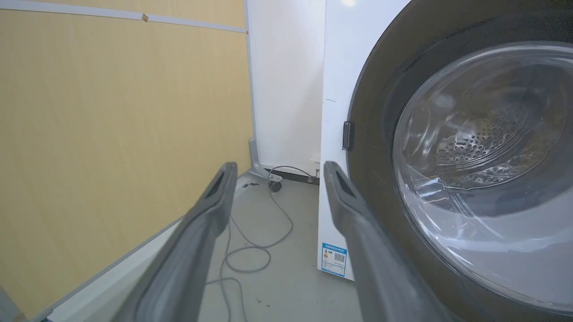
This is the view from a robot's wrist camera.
- How far back from the lens is the door at (376, 90)? Give it in millimetres.
- I'd estimate 397 millimeters.
- What distance is the spot at pixel (264, 65) from the camera at? Give it in millimetres.
- Its depth is about 1074 millimeters.
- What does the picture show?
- Two gripper fingers point toward a corner where a cable lies on a grey floor, between a light wood-coloured panel and a white front-loading washing machine.
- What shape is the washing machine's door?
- Round
